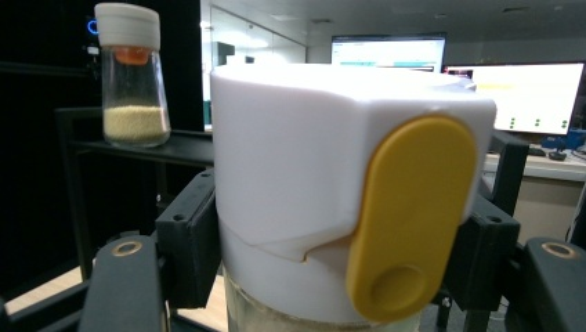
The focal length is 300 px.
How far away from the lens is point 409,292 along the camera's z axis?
0.066 metres

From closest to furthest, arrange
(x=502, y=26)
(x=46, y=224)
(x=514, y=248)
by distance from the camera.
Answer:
(x=514, y=248) < (x=46, y=224) < (x=502, y=26)

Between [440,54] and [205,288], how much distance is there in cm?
427.6

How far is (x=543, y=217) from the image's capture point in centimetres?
126.0

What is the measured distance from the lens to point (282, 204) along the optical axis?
2.47 inches

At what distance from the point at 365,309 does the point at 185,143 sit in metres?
0.303

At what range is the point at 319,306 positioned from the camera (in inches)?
2.71

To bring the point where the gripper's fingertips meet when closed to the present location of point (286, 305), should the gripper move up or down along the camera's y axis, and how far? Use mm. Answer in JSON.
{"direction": "down", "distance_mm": 24}

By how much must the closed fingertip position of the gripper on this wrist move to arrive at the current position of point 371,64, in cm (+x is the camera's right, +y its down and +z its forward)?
(103.9, -137.9, 387.2)

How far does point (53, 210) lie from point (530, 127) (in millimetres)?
2272

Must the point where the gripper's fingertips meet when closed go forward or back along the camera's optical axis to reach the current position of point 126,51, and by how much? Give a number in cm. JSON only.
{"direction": "forward", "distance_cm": 17.1}

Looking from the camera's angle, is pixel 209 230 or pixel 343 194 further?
pixel 209 230

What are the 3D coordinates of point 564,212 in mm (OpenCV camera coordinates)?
(1122, 185, 1229)

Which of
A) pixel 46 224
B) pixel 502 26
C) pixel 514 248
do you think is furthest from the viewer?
pixel 502 26

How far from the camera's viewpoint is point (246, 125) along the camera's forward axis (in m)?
0.061

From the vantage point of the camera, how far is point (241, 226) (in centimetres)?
7.1

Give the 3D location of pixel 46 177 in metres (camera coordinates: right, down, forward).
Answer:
(-0.982, 0.041, 1.188)

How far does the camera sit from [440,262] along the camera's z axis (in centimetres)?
6.5

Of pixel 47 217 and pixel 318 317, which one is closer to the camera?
pixel 318 317

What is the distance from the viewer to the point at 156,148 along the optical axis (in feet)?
0.962

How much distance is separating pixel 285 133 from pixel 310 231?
2.1cm

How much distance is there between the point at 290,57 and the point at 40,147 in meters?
4.762

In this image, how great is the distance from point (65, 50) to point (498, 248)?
1.547 metres

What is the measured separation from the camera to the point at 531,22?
442.4 cm

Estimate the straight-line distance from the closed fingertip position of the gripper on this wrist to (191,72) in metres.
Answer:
1.399

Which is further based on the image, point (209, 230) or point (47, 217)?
point (47, 217)

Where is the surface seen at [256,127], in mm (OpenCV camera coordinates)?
(-7, -8, 60)
